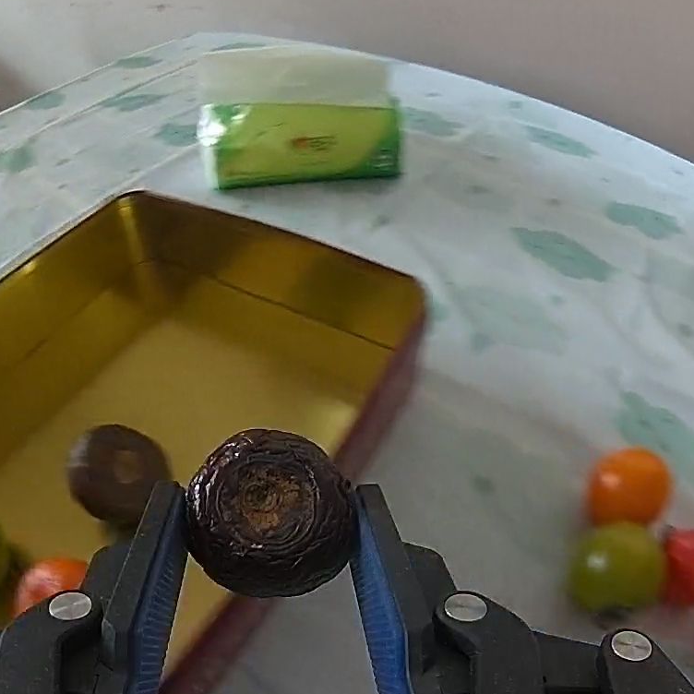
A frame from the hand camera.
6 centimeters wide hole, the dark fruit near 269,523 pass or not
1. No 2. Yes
2.

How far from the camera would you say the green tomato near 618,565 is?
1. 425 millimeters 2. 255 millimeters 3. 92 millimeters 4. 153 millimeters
4.

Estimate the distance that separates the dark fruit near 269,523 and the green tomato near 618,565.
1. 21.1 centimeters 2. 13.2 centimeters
2.

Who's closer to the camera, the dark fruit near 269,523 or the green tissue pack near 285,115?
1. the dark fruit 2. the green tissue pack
1.

